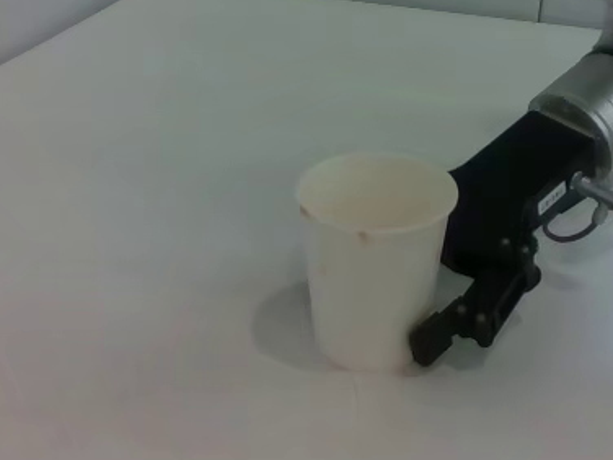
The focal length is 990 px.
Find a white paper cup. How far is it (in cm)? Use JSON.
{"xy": [375, 209], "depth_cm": 45.1}
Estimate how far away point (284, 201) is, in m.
0.584
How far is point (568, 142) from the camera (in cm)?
48.4
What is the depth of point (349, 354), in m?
0.441
